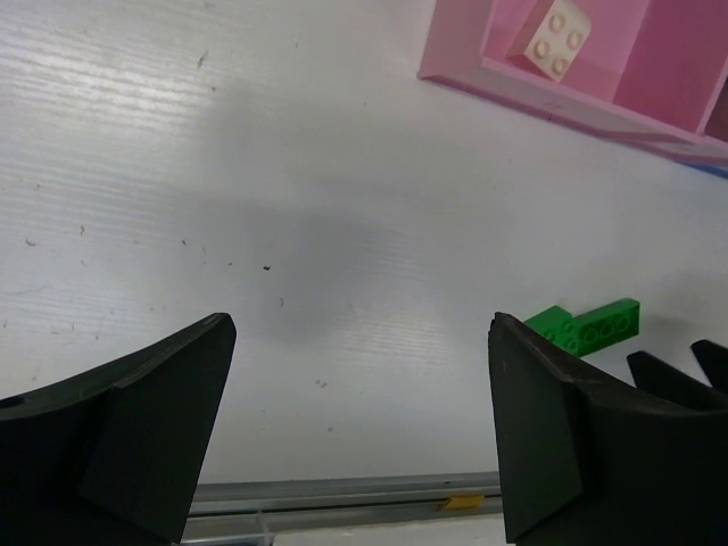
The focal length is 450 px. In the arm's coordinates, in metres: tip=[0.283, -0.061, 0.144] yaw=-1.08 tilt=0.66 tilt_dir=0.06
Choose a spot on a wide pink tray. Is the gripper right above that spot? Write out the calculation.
Wide pink tray: pixel (643, 85)
Spot straight below the gripper: (286, 242)
Offset right in the picture ≈ 0.229 m
Offset up in the picture ≈ 0.097 m
Picture right, in the arm's axes = (cos(yaw), sin(yaw)) = (cos(-1.08), sin(-1.08)) = (0.471, -0.882)
Picture up, in the arm's axes = (-sin(yaw), cos(yaw)) = (0.882, 0.471)
Move = offset right × picture right + offset up × picture up = 0.229 × (0.471, -0.882) + 0.097 × (0.882, 0.471) = (0.193, -0.156) m
New position = tip + move = (0.283, -0.061) + (0.193, -0.156) = (0.476, -0.217) m
Distance to move = √(0.193² + (-0.156)²) = 0.248 m
Lined up (within 0.02 m)? 0.248 ≥ 0.02, so no
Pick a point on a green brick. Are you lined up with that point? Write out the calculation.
Green brick: pixel (612, 323)
Spot straight below the gripper: (286, 242)
Offset right in the picture ≈ 0.260 m
Offset up in the picture ≈ -0.080 m
Picture right, in the arm's axes = (cos(yaw), sin(yaw)) = (cos(-1.08), sin(-1.08)) = (0.471, -0.882)
Picture up, in the arm's axes = (-sin(yaw), cos(yaw)) = (0.882, 0.471)
Move = offset right × picture right + offset up × picture up = 0.260 × (0.471, -0.882) + (-0.080) × (0.882, 0.471) = (0.052, -0.267) m
New position = tip + move = (0.283, -0.061) + (0.052, -0.267) = (0.335, -0.328) m
Distance to move = √(0.052² + (-0.267)²) = 0.272 m
Lined up (within 0.02 m)? 0.272 ≥ 0.02, so no
